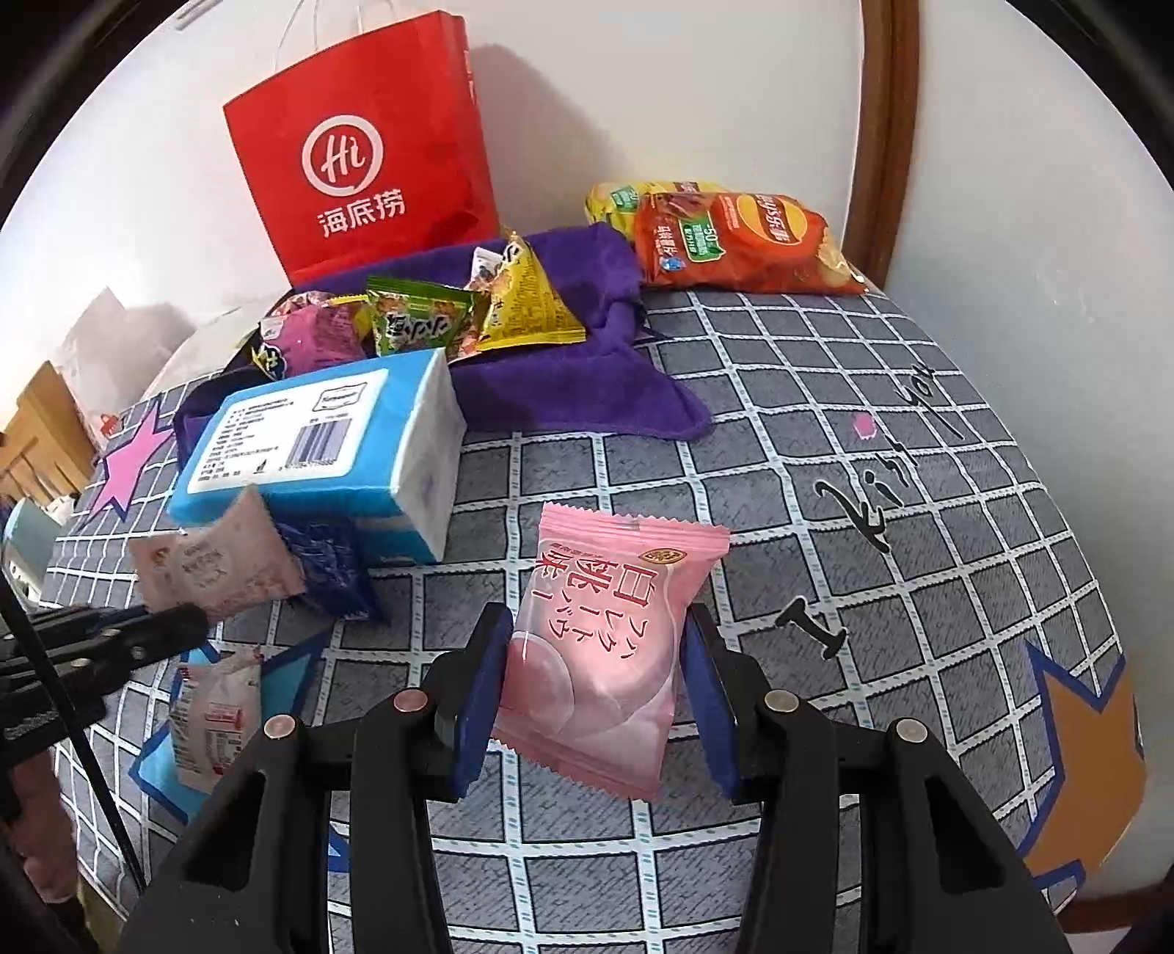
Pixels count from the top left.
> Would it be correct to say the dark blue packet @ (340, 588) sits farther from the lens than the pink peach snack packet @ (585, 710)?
yes
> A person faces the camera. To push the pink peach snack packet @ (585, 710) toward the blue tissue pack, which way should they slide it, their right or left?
right
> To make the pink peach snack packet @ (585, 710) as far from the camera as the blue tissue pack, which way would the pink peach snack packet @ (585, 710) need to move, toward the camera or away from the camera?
away from the camera
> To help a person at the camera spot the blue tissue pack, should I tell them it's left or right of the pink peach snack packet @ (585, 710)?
left
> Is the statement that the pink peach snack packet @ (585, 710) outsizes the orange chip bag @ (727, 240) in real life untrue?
yes
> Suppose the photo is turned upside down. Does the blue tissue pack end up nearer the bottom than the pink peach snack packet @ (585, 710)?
yes
